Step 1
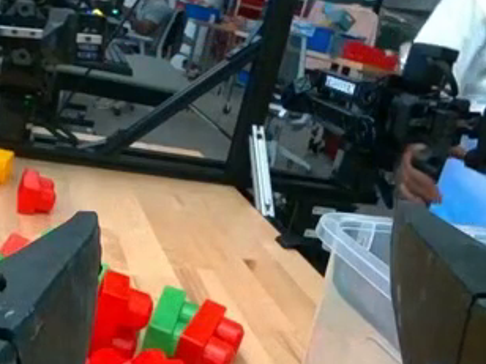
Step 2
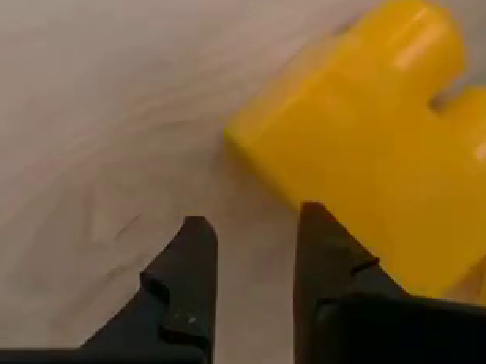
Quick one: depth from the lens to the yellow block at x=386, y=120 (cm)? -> 12.5 centimeters
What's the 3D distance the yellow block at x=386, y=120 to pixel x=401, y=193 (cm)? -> 1.8 centimeters
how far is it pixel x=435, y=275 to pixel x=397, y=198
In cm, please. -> 2.2 centimeters
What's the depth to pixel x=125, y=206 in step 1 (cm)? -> 65.8 centimeters
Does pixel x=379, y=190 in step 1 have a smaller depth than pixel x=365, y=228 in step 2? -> no
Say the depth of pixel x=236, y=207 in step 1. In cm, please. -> 77.3 centimeters
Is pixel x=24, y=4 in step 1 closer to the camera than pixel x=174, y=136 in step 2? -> no
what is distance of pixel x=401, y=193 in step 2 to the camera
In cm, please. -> 12.9 centimeters
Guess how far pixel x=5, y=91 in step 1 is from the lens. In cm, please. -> 66.2 centimeters
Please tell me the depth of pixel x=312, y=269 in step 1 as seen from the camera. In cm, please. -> 63.8 centimeters
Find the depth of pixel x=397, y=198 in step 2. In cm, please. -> 12.9 centimeters
